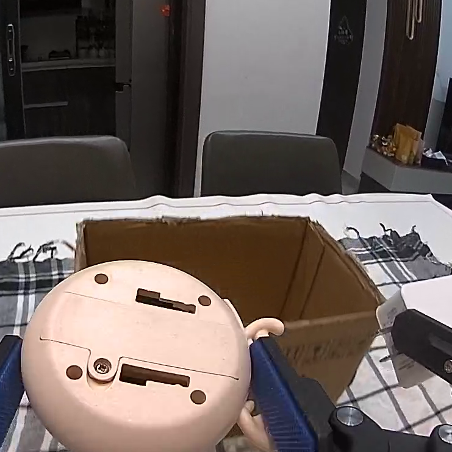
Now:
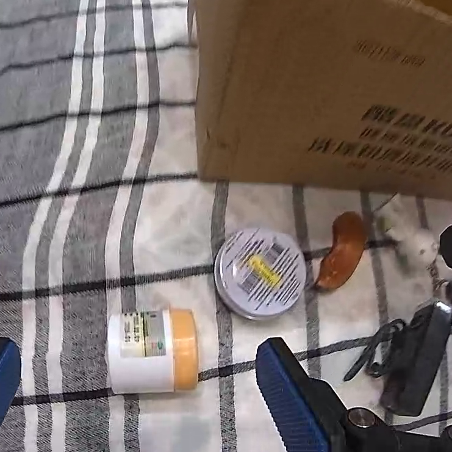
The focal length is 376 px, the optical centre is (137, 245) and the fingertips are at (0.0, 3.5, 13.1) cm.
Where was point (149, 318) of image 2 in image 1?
out of view
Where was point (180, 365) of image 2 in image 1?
out of view
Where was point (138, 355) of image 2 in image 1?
out of view
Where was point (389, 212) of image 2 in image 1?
out of view
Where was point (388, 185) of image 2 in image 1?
[232, 433]
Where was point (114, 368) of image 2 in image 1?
out of view
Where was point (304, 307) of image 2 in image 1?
out of view
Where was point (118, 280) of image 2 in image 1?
out of view
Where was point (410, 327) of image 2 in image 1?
out of view
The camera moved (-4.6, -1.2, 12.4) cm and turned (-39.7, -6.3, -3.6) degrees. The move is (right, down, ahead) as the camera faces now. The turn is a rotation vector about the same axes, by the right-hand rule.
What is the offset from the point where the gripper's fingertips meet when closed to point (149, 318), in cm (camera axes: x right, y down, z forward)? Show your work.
In image 1: out of view, so can't triangulate
Depth by eye ≈ 16.8 cm
Right of the camera = (x - centre x) * depth / focal length = (149 - 137) * 16.8 / 376 = 0.5 cm
Down from the camera = (y - centre y) * depth / focal length = (318 - 245) * 16.8 / 376 = 3.3 cm
Offset = (right, down, depth) - fingertips = (0.5, 3.3, 16.8) - (0.0, 3.5, 13.1) = (0.5, -0.2, 3.7) cm
Between the fingers? no
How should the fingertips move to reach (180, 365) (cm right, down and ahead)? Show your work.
In image 1: out of view, so can't triangulate
Depth by eye ≈ 15.6 cm
Right of the camera ≈ 1.9 cm
Down from the camera ≈ 5.2 cm
Offset = (right, down, depth) - fingertips = (1.9, 5.2, 15.6) - (0.0, 3.5, 13.1) = (1.9, 1.7, 2.5) cm
Between the fingers? no
